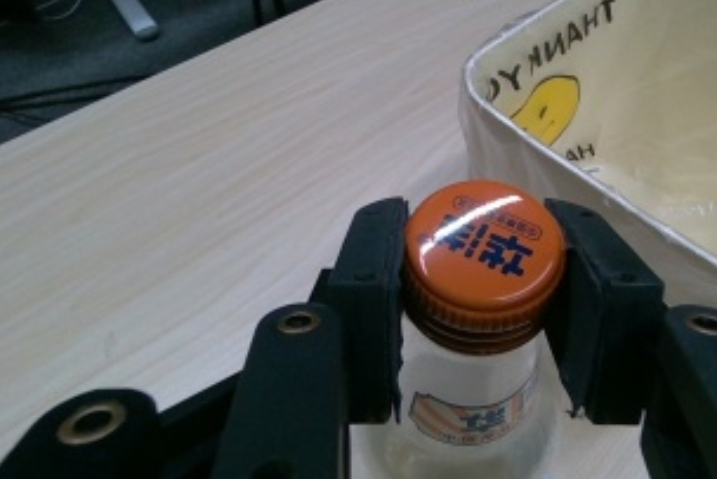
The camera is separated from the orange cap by 3.6 in.
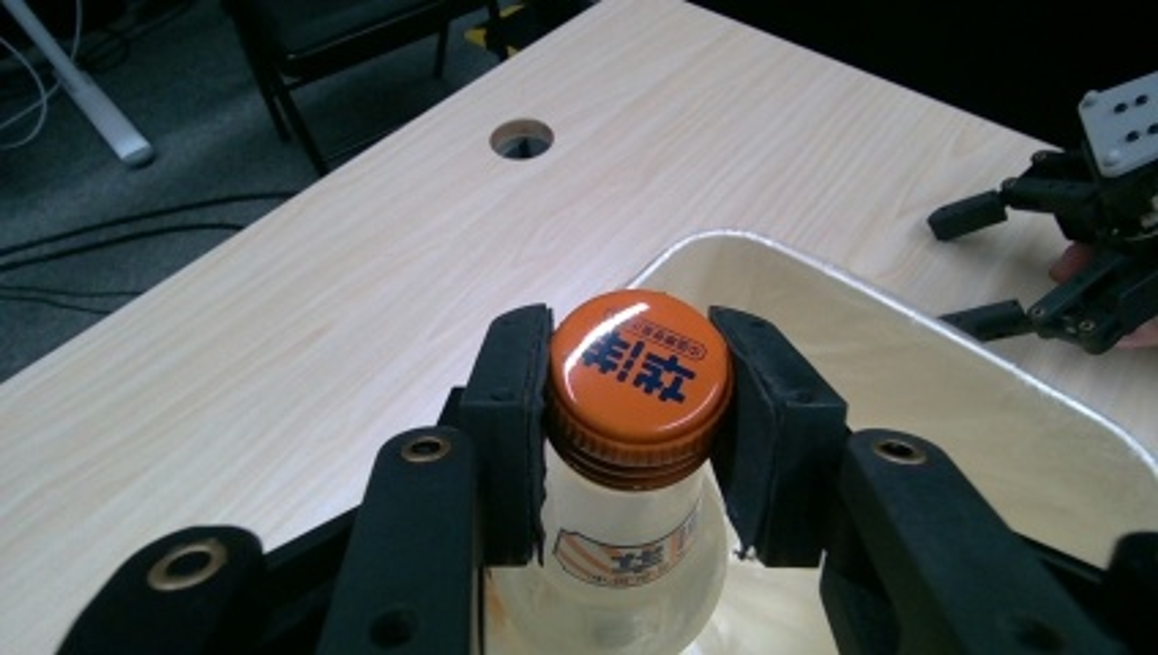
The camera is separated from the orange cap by 3.5 in.
